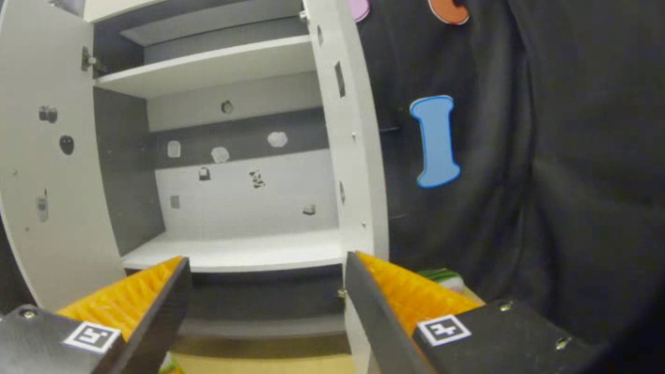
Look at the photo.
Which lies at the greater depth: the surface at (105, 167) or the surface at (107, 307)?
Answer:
surface at (105, 167)
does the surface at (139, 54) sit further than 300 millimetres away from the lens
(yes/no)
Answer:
yes
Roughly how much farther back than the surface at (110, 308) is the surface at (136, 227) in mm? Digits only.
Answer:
520
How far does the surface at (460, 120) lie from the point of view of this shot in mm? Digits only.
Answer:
918
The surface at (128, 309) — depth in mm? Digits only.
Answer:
86
